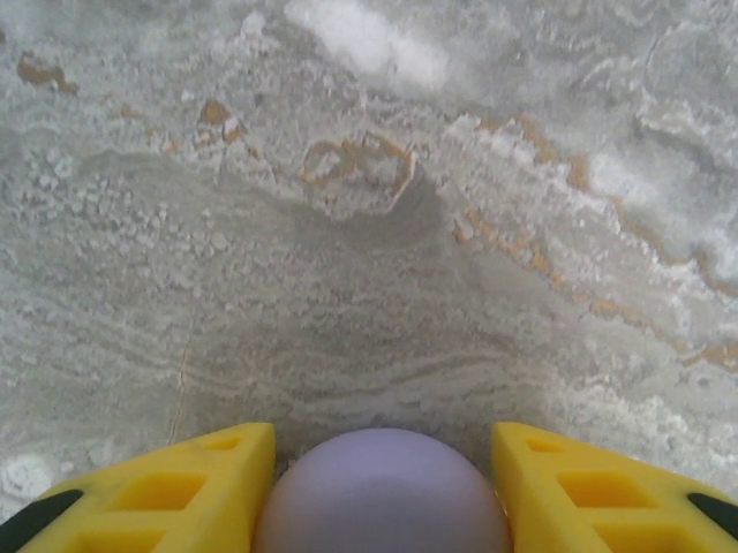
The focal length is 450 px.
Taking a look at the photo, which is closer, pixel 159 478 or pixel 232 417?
pixel 159 478

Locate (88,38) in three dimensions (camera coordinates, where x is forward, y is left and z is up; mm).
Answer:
(87, 56, 46)

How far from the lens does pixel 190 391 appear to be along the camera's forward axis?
0.09 metres

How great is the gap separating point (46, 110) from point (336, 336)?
0.239 feet

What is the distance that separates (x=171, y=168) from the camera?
3.53 inches

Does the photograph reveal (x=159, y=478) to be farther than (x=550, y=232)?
No

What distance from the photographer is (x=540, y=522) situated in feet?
0.21

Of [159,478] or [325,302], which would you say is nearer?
[159,478]

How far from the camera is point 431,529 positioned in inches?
2.95

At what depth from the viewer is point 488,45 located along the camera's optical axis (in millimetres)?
88

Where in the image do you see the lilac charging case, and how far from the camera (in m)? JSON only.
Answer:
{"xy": [382, 502], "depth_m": 0.075}

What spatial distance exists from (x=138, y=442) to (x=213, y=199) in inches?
2.12

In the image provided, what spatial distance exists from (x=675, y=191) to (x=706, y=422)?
0.164ft

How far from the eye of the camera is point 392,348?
3.69 inches

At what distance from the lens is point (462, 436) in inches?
3.77

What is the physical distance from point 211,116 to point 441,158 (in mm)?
46

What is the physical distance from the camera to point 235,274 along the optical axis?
9.2cm

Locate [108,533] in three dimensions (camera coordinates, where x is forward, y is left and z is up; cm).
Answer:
(5.8, 3.5, -3.3)
